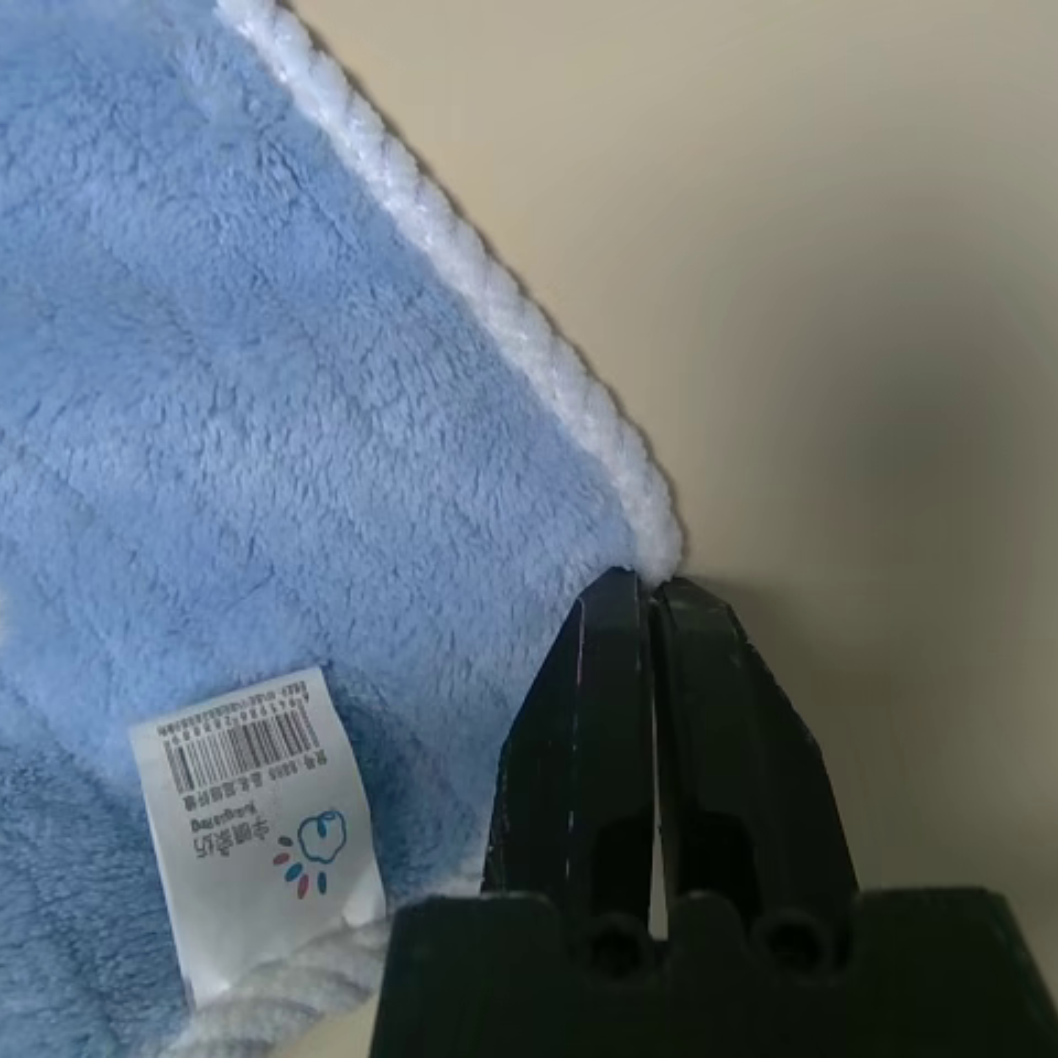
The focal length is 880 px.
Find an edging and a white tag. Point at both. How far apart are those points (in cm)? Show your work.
Edging: pixel (519, 331), depth ≈ 12.9 cm
White tag: pixel (256, 816), depth ≈ 11.5 cm
Gap across the image ≈ 7.5 cm
Depth gap = 12.9 - 11.5 = 1.4 cm
Total distance = √(gap across the image² + depth gap²) = √(7.5² + 1.4²) = 7.6 cm
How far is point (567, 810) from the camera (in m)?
0.08
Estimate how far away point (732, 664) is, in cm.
10.2
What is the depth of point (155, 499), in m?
0.12
